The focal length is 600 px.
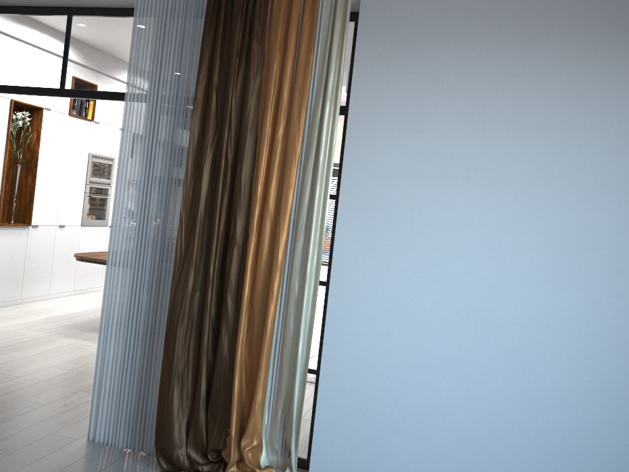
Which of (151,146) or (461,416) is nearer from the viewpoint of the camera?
(461,416)

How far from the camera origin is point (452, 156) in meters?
3.12

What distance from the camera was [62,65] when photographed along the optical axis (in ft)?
13.2

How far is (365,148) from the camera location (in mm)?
3243

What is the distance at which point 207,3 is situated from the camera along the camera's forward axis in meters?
3.33

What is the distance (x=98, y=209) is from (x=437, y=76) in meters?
7.00

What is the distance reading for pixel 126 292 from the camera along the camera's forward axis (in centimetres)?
360

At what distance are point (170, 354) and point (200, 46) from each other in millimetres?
1716

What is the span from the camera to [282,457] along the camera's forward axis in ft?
10.9

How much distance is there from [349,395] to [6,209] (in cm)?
575

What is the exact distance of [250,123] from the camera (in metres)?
3.32

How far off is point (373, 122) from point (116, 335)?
77.4 inches

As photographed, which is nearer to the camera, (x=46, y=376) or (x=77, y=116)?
(x=46, y=376)

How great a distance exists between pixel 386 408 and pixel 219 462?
0.97m

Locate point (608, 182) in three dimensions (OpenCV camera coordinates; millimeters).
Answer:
(1440, -263, 2919)

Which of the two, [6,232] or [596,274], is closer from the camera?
[596,274]

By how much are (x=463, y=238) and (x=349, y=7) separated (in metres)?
1.39

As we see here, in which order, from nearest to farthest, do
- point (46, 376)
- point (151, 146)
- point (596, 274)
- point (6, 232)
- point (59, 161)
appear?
point (596, 274) < point (151, 146) < point (46, 376) < point (6, 232) < point (59, 161)

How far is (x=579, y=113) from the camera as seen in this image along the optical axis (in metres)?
2.95

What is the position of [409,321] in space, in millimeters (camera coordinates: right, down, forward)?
(505, 452, 3193)

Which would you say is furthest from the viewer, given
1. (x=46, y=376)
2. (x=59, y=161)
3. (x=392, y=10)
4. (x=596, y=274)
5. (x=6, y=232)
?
(x=59, y=161)

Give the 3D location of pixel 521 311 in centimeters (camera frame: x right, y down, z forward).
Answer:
(104, 38, 304)

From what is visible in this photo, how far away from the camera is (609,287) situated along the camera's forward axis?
2.93 metres
